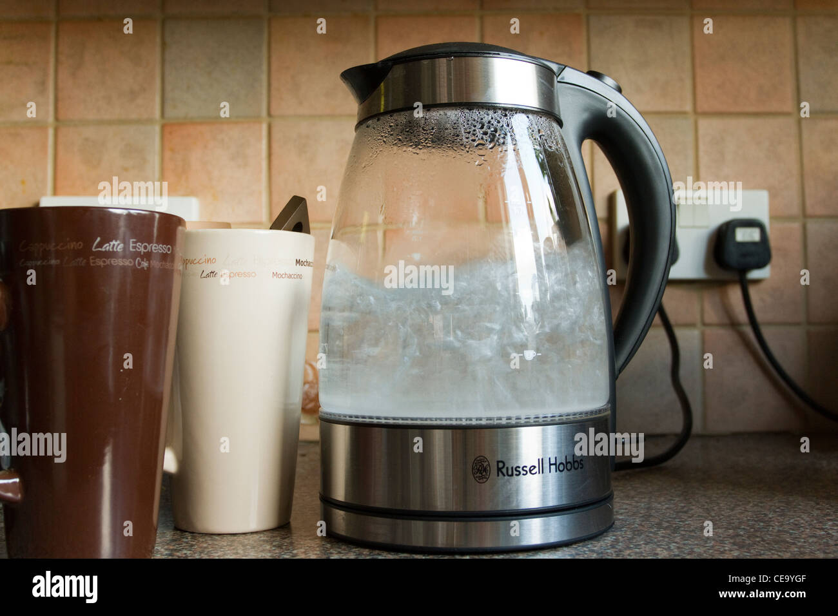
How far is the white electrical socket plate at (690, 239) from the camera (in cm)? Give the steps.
Opposite edges: (609, 229), (768, 229)
Real span ≈ 17.9 cm
Span in pixels = 768 - 609 = 159 px
Focal length ≈ 710 px
Depth = focal length × real span / span in pixels = 710 × 17.9 / 159 = 79.9 cm
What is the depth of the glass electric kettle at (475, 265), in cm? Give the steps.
Opposite edges: (497, 44), (497, 552)
Real span ≈ 30.4 cm
Span in pixels = 552 - 44 = 508 px
Depth = focal length × real span / span in pixels = 710 × 30.4 / 508 = 42.5 cm
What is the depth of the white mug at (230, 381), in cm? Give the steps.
Opposite edges: (249, 228), (221, 534)
Real span ≈ 19.1 cm
Span in pixels = √((249 - 221)² + (534 - 228)²) = 307 px
Depth = focal length × real span / span in pixels = 710 × 19.1 / 307 = 44.2 cm
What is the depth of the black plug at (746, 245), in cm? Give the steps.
Opposite edges: (713, 248), (770, 248)
Real span ≈ 6.5 cm
Span in pixels = 770 - 713 = 57 px
Depth = focal length × real span / span in pixels = 710 × 6.5 / 57 = 81.0 cm
